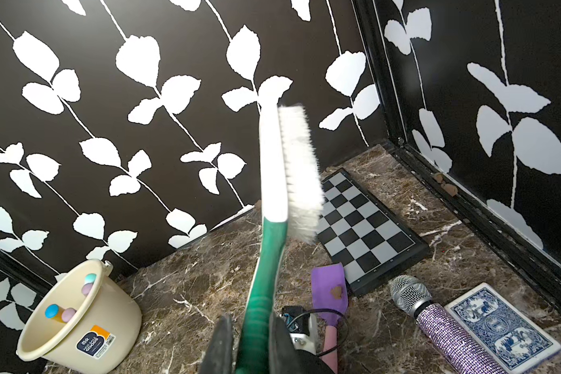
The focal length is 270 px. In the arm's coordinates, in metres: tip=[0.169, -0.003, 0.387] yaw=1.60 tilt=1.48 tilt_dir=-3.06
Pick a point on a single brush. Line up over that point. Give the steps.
Single brush: pixel (272, 177)
Going straight down, the gripper lands at: (249, 329)
Gap right in the image ≈ 0.021 m
Gap up in the image ≈ 0.054 m
Image right, in the arm's axes = (cos(yaw), sin(yaw)) = (cos(1.60), sin(1.60)) = (-0.029, 1.000)
Image up, in the arm's axes = (-sin(yaw), cos(yaw)) = (-1.000, -0.029)
Move = gap right × image right + gap up × image up = 0.021 × (-0.029, 1.000) + 0.054 × (-1.000, -0.029) = (-0.055, 0.019) m
Goal = tip + move = (0.169, -0.003) + (-0.055, 0.019) = (0.114, 0.016) m
Length of the move = √((-0.055)² + 0.019²) = 0.058 m
Lined up already (within 0.02 m)? 0.058 ≥ 0.02, so no
